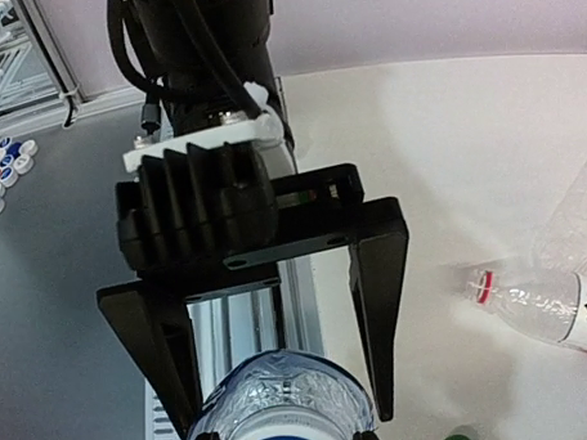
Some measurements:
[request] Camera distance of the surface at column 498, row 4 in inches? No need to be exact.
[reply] Approx. 25 in
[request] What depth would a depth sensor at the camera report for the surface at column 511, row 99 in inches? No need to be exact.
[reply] Approx. 23 in
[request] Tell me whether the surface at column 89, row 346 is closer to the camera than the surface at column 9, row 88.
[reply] Yep
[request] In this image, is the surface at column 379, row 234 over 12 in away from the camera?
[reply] Nope
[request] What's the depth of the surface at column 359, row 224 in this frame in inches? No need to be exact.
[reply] Approx. 6 in
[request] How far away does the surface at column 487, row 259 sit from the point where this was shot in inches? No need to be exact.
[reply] Approx. 17 in
